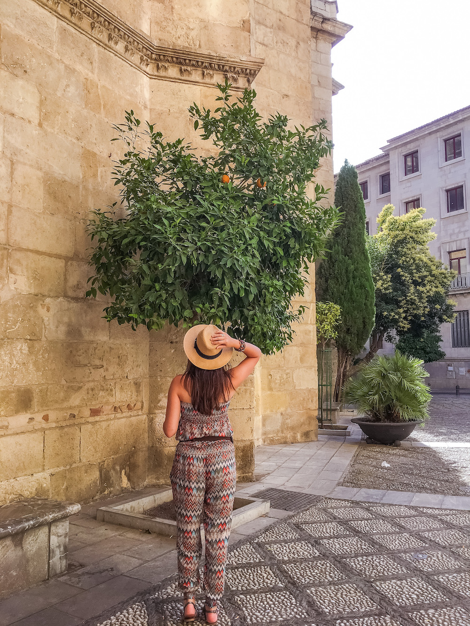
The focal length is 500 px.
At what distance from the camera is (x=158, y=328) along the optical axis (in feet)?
13.3

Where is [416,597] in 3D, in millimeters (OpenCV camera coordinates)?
(1108, 1738, 3053)

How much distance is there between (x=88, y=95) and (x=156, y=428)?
12.1 ft

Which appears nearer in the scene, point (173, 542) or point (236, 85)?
point (173, 542)

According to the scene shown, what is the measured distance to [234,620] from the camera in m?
2.79

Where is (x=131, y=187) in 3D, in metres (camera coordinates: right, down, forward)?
(-0.91, -1.10, 4.38)

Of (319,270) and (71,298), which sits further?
(319,270)

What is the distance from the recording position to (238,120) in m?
4.52

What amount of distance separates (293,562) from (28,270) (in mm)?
3226

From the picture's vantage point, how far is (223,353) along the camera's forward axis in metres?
2.84

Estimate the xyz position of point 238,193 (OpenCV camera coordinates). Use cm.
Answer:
(3, -103, 429)

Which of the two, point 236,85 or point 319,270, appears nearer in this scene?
point 236,85

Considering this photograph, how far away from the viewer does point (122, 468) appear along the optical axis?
5422 mm

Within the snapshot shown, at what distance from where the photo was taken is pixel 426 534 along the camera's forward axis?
166 inches

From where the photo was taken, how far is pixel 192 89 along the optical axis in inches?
241

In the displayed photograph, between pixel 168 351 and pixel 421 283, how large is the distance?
18.6 m

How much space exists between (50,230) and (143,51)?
261 centimetres

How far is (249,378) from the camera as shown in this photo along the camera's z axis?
5980mm

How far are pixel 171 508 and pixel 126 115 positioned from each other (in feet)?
12.2

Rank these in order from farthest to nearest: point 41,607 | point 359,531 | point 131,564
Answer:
point 359,531 → point 131,564 → point 41,607

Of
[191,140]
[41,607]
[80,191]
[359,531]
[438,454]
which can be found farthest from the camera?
[438,454]

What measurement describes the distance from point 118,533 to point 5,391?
1506 millimetres

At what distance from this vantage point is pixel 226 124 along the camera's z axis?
4480mm
